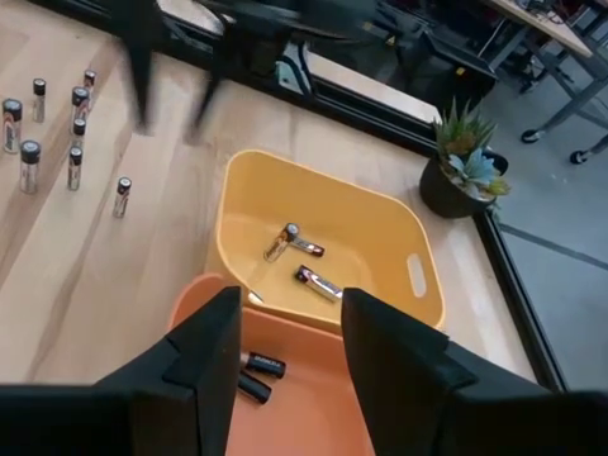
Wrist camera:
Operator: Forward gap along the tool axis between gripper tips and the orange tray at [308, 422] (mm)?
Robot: The along-axis distance from the fingertips to the orange tray at [308, 422] works out to 145 mm.
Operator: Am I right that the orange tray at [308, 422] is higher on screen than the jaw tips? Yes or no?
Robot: No.
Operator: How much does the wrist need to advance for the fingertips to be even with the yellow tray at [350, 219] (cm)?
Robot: To be level with the yellow tray at [350, 219], the gripper must still advance 30.0 cm.
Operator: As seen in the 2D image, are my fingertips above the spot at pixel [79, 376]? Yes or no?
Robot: Yes.
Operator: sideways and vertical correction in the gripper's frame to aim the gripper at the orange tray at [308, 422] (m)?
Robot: The alignment correction needed for the orange tray at [308, 422] in the gripper's frame is 0.030 m to the right and 0.190 m down.
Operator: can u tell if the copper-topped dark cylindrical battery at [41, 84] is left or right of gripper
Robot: To center on the copper-topped dark cylindrical battery at [41, 84], the arm must translate left.
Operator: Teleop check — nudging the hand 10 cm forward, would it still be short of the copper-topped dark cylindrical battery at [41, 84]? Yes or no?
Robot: yes
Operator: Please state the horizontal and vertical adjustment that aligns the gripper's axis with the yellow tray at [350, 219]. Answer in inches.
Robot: Aligning the claw with the yellow tray at [350, 219] in gripper coordinates takes 3.4 in to the right and 3.2 in down.
